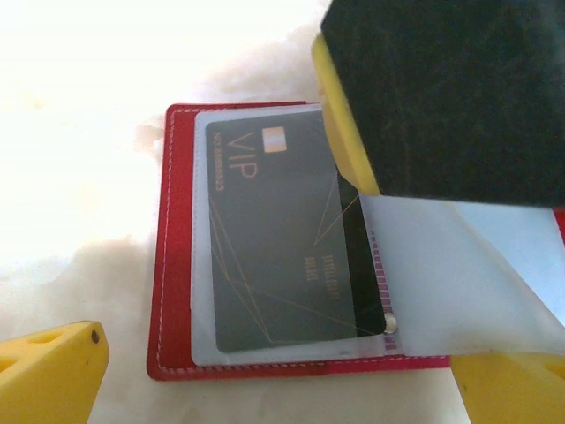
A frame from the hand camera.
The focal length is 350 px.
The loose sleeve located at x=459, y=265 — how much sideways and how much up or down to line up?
right 0.046 metres; up 0.021 metres

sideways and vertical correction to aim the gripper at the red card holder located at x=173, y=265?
left 0.038 metres; up 0.001 metres

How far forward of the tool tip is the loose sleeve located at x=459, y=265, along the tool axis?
0.005 metres

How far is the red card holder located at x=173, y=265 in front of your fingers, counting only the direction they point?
0.035 metres

